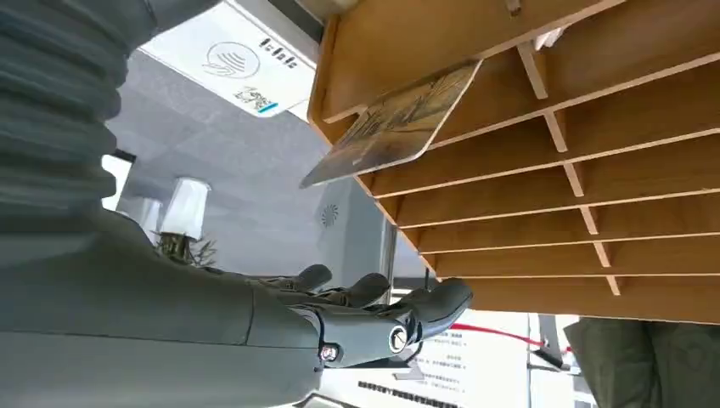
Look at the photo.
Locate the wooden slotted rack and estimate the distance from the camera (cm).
[594, 171], 15.6 cm
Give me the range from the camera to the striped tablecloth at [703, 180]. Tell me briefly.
I can't find the striped tablecloth in this picture.
